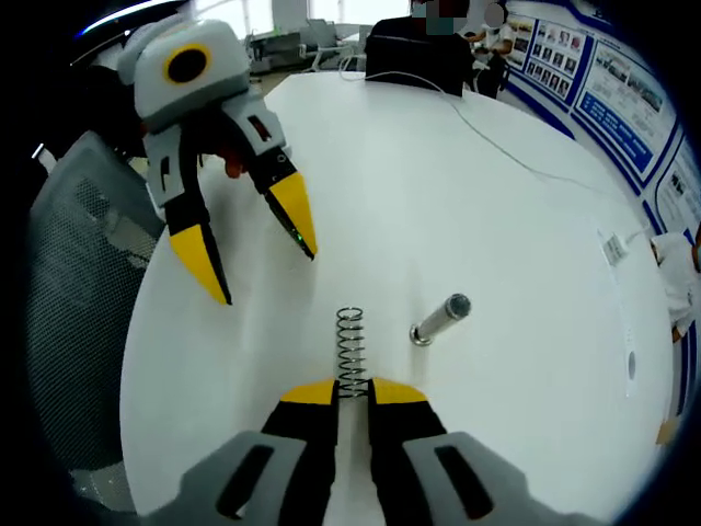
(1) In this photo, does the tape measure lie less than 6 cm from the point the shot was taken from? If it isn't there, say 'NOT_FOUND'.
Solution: NOT_FOUND
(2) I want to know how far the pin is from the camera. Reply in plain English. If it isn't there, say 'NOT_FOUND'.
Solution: 9.8 cm or so.
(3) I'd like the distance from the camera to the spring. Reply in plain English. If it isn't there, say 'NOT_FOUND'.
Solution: About 13.6 cm from the camera.
